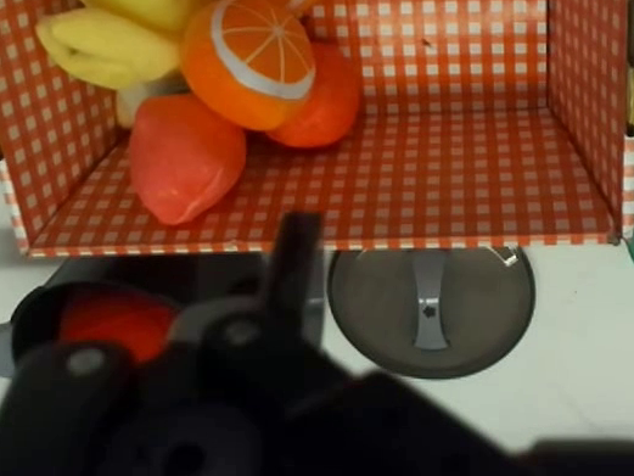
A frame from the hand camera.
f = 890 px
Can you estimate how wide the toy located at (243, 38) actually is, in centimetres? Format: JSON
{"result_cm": 5.5}

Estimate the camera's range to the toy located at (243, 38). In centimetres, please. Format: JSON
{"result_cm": 35.5}

